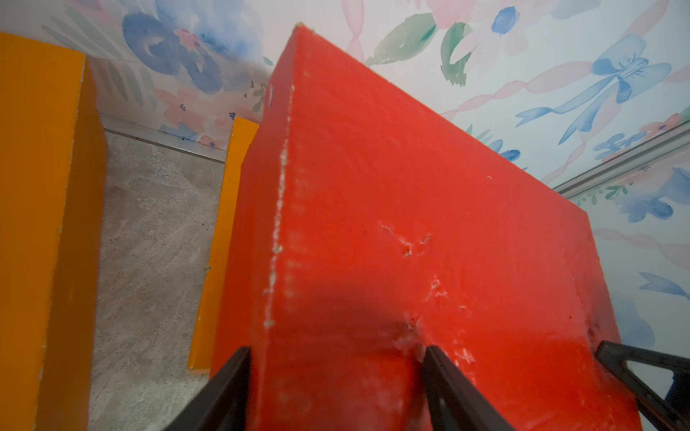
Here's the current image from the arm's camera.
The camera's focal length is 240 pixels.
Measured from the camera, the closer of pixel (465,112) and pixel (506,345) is pixel (506,345).
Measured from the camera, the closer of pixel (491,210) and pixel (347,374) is pixel (347,374).
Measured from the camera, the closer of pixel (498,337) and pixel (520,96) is pixel (498,337).
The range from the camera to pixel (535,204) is 8 inches.
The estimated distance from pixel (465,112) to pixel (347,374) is 17 inches.
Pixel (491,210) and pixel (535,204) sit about 3 inches from each other.
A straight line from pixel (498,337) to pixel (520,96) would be 16 inches long.
